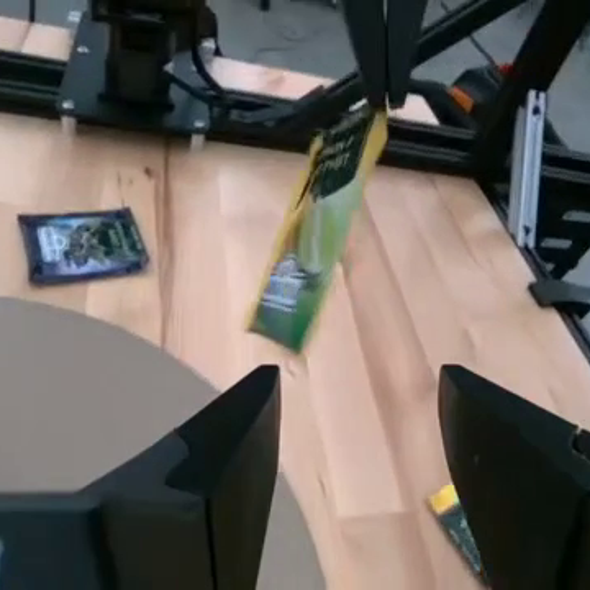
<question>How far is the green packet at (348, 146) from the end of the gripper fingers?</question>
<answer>~7.1 cm</answer>
